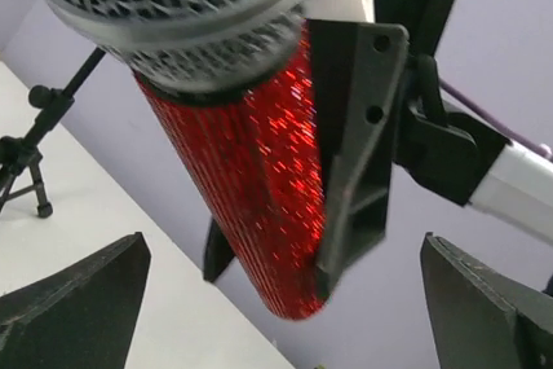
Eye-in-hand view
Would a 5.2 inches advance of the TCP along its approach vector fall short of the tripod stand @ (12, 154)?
yep
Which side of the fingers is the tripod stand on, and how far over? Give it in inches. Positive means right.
-10.8
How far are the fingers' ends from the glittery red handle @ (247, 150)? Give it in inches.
1.8
